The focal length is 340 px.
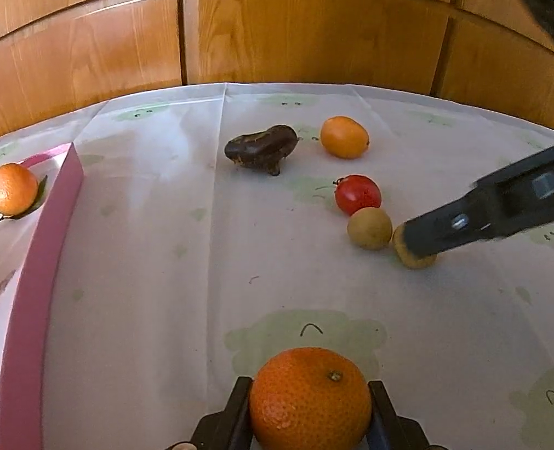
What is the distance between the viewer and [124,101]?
1.302 feet

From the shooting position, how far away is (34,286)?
0.126 meters

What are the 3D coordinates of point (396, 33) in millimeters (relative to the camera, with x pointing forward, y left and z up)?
(427, -165, 300)

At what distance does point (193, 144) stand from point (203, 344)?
191 mm

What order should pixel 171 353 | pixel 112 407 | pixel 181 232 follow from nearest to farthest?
pixel 112 407 → pixel 171 353 → pixel 181 232

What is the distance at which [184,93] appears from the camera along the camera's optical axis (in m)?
0.396

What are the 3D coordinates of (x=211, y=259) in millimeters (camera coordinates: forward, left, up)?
(168, 33, -17)

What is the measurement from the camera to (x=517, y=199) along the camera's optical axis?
2.85 inches

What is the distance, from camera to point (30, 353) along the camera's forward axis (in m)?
0.105

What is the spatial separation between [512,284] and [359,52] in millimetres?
407

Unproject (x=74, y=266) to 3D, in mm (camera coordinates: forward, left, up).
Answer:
(163, 113, -17)

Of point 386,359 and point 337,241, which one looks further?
point 337,241

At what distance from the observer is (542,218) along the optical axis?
6.7cm

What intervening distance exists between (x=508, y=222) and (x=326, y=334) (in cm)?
8.8

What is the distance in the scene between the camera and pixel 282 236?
18.6 cm

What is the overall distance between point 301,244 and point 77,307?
122 mm

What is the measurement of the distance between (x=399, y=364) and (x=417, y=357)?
10 millimetres

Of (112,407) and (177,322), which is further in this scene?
(177,322)

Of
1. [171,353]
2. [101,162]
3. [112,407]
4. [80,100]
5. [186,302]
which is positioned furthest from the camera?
[80,100]

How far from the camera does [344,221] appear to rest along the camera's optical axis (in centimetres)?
20.0

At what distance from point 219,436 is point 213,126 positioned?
27.9 centimetres

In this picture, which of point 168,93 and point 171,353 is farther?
point 168,93

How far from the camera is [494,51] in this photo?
434 mm
